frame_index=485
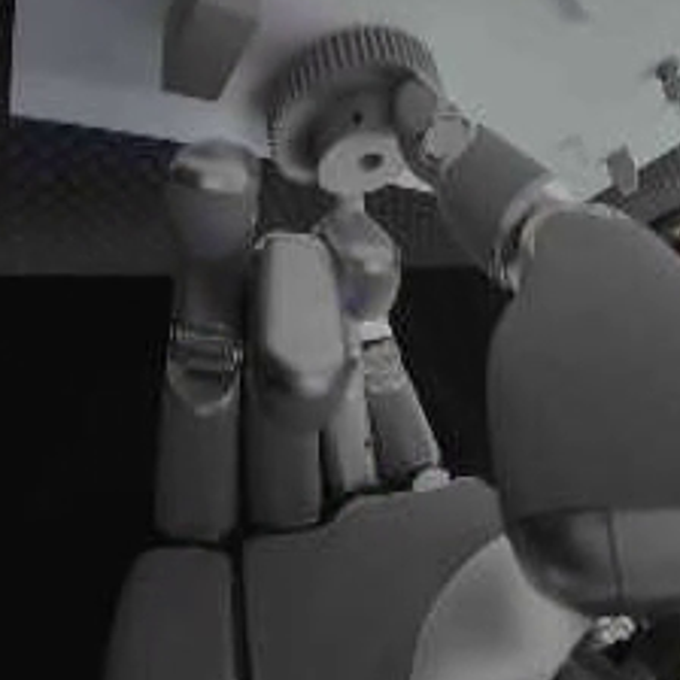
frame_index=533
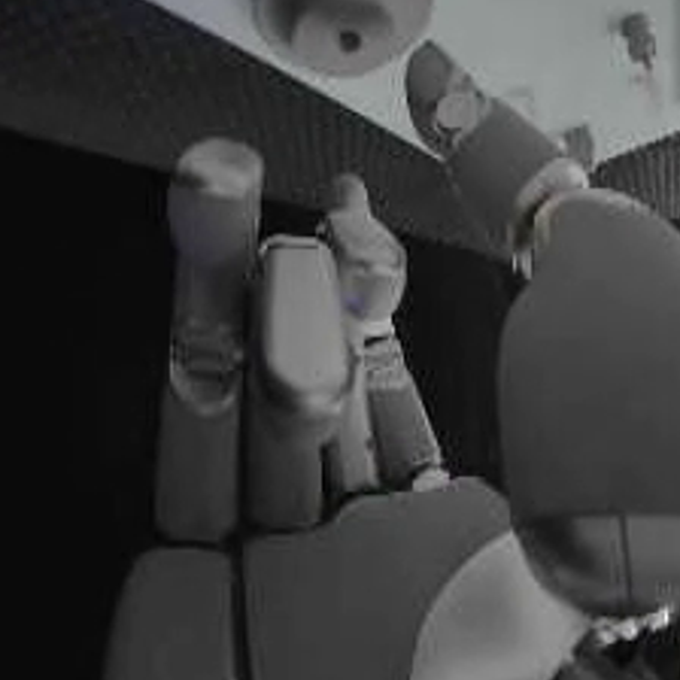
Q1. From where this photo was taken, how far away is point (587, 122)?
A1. 21.3 centimeters

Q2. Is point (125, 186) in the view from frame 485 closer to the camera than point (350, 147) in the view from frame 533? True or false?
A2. true

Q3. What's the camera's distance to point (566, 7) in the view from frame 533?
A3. 12.3 centimeters

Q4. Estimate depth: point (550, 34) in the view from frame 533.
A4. 14.0 centimeters

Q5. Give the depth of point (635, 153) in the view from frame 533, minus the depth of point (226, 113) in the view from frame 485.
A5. 14.4 centimeters

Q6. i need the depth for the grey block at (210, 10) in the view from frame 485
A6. 5.9 centimeters

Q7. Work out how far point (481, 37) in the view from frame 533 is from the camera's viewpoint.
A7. 14.5 centimeters

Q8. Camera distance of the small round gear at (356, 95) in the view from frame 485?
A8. 10.8 centimeters

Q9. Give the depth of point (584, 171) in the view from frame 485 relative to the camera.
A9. 24.8 centimeters

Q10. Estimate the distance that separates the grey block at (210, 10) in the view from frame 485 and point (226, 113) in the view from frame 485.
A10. 7.0 centimeters

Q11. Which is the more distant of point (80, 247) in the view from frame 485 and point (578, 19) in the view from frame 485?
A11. point (80, 247) in the view from frame 485

